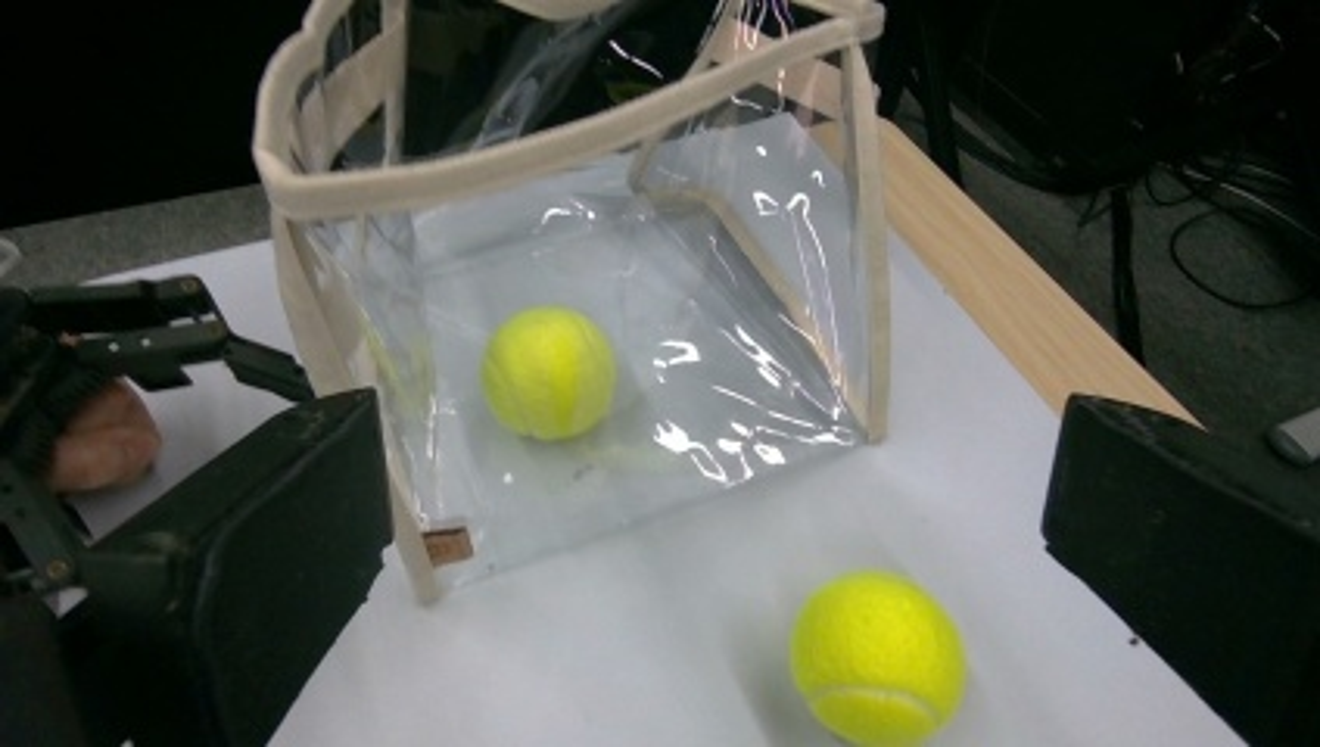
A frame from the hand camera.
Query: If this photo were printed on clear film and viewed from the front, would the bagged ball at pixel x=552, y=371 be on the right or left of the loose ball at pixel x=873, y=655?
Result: left
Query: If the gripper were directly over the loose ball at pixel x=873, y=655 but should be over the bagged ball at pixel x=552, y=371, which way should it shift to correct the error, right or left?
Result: left
